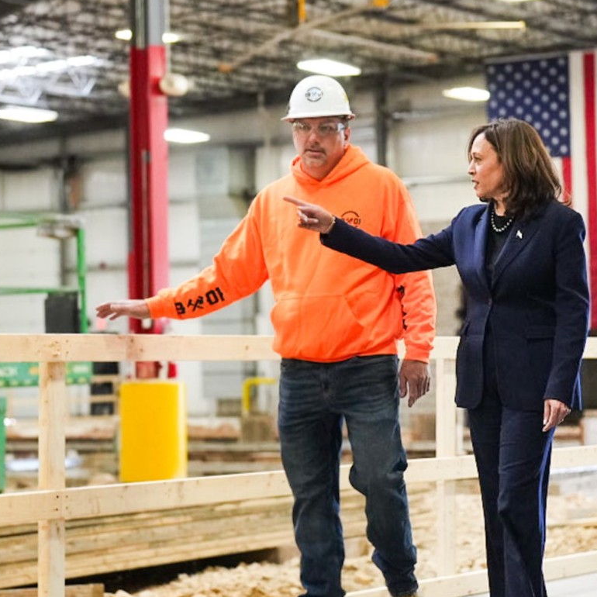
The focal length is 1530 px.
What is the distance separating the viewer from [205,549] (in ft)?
29.5

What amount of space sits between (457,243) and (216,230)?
30.4 meters

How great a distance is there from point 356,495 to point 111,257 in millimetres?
24852

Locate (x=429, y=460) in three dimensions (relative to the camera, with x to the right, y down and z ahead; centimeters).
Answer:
(54, 67, 630)

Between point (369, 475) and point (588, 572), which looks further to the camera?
point (588, 572)

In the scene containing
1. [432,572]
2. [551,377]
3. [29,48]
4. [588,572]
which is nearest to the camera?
[551,377]

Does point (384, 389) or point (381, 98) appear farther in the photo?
point (381, 98)

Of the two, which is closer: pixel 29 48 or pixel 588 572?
pixel 588 572

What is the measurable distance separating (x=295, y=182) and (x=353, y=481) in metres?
0.99

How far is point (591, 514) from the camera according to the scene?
1205cm

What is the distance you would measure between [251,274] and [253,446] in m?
14.7

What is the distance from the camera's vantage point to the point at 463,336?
14.6 feet

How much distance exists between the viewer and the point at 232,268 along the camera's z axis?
16.5ft

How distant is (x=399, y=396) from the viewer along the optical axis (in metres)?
4.96

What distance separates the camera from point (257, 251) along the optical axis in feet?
16.5

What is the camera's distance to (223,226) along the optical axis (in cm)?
3466

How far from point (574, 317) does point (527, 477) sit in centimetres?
47

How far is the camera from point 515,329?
14.2 ft

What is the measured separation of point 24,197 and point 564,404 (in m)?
35.3

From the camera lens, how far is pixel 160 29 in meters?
13.7

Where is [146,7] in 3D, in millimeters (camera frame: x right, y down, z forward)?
(-1348, -2578, 13636)

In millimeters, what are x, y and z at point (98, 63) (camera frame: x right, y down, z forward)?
(-4124, -4864, 31846)

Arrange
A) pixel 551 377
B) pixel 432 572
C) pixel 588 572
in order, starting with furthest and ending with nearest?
pixel 432 572
pixel 588 572
pixel 551 377
